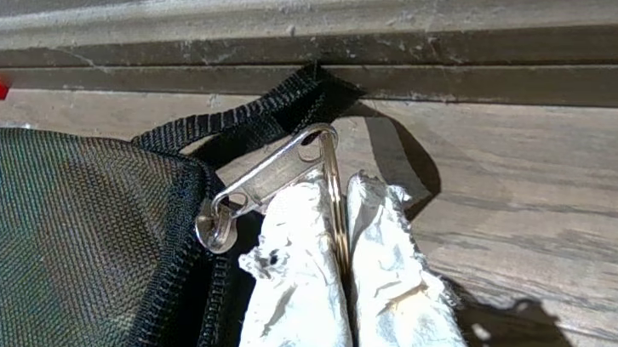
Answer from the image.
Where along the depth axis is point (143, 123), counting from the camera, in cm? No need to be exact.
It's roughly 41 centimetres from the lens.
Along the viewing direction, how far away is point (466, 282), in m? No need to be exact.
It's about 0.26 metres away.
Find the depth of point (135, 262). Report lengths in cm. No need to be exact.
Maybe 12 centimetres.
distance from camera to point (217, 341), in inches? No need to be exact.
Somewhere near 5 inches.
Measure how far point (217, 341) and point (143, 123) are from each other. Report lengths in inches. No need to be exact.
It comes to 13 inches.
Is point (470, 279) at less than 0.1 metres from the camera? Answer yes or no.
no
